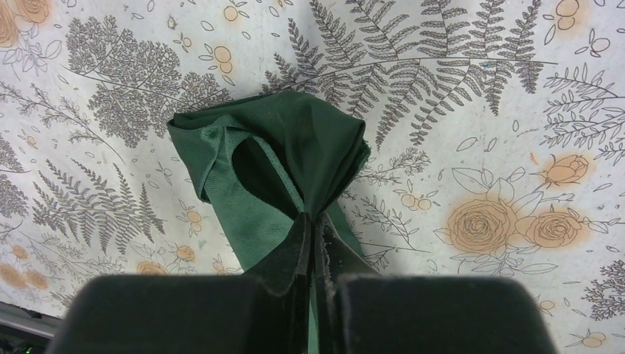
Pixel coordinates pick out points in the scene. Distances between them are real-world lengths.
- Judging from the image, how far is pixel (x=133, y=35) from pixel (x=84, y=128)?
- I get 9.4 centimeters.
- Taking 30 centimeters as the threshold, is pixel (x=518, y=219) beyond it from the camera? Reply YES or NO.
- NO
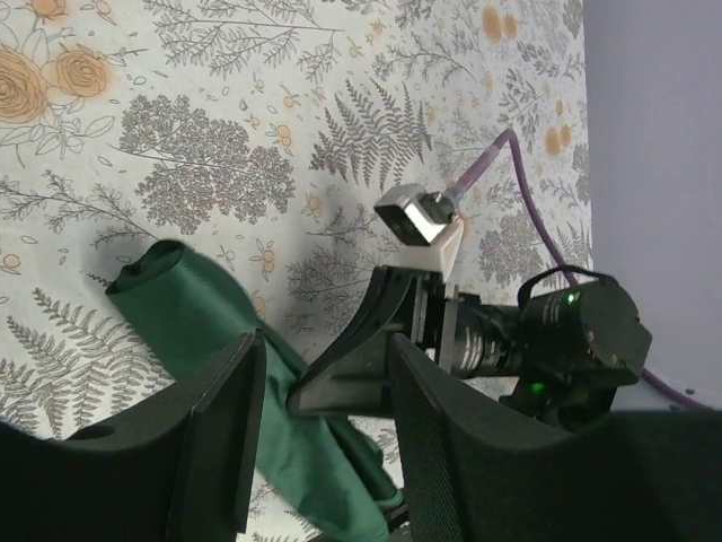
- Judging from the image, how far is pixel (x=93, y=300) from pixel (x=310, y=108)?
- I get 21.8 centimeters.
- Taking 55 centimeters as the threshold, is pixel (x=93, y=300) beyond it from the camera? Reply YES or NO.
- NO
